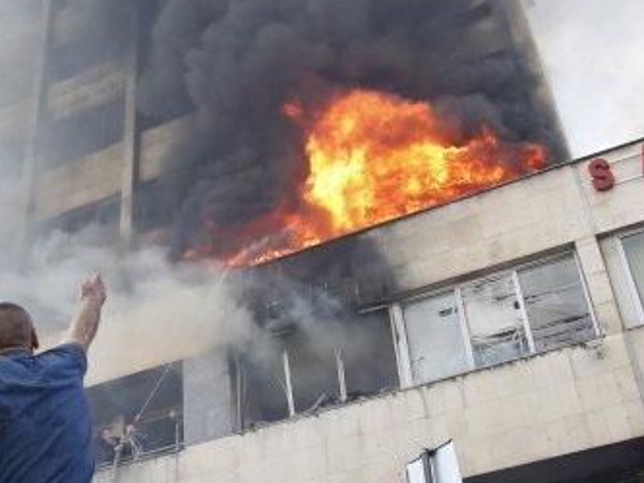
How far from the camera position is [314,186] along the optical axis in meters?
21.9

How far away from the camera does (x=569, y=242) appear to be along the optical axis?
45.0ft

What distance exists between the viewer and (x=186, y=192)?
25846 mm

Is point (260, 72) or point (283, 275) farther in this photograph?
point (260, 72)

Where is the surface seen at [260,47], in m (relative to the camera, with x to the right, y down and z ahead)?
(-1.79, -5.76, 24.17)

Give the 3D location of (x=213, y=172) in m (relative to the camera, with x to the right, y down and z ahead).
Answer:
(-3.10, -2.00, 23.83)

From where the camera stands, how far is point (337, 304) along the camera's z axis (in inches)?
597

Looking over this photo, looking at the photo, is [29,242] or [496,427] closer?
[496,427]

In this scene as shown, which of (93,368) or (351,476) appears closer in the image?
(351,476)

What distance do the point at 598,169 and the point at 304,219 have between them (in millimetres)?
8963

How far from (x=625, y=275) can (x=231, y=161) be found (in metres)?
13.3

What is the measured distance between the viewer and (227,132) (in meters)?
24.9

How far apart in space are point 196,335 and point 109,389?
260 centimetres

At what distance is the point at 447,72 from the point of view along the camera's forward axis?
24629 mm

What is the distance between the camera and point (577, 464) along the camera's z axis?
41.3 ft

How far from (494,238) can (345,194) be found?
23.5 ft

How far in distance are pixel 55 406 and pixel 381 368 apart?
38.8 feet

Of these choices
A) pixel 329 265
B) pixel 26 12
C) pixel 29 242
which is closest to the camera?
pixel 329 265

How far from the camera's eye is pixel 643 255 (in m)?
13.2

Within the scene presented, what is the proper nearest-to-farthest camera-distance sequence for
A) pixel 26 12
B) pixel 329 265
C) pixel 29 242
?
pixel 329 265, pixel 29 242, pixel 26 12

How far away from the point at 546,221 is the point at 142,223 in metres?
16.9

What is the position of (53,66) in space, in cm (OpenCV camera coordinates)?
(-1099, -721, 3418)

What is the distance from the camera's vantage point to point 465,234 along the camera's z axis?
14556 mm
